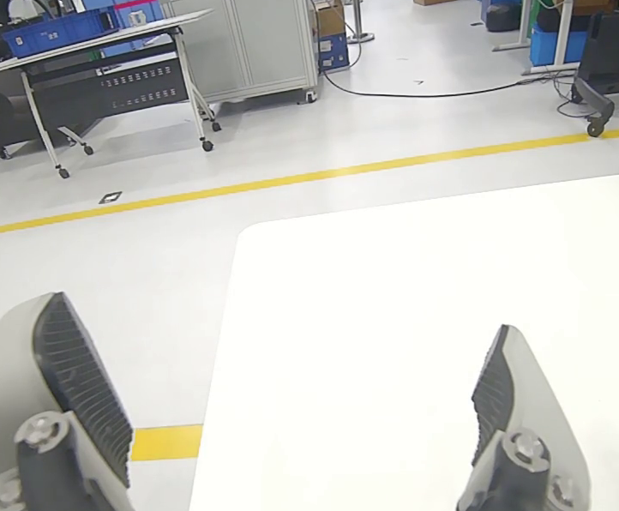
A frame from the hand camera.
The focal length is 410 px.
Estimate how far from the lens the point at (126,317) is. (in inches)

59.8 inches

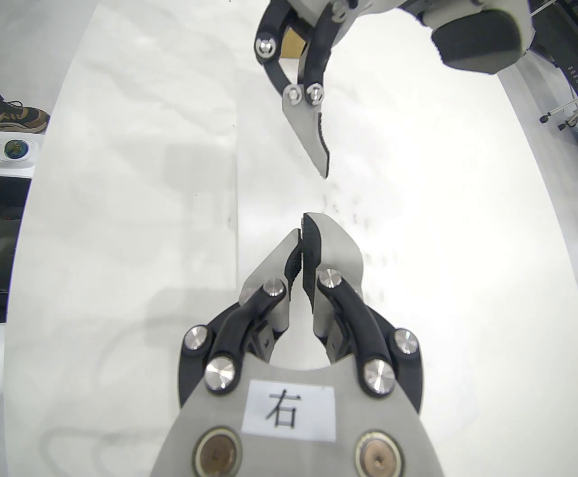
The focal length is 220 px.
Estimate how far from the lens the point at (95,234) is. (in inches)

6.3 inches

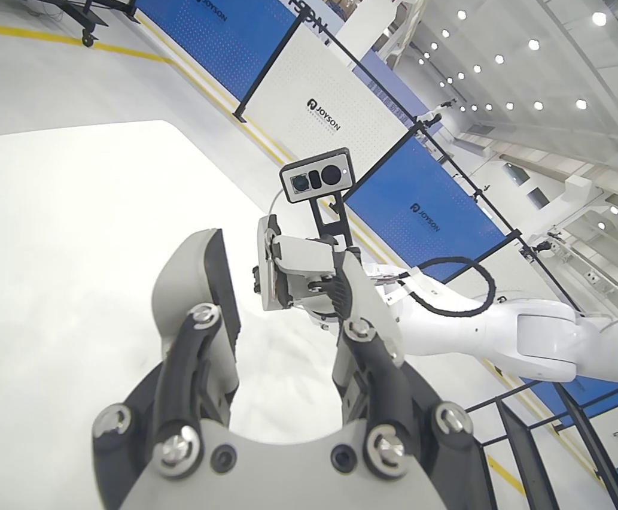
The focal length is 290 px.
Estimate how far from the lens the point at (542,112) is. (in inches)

201.5 inches

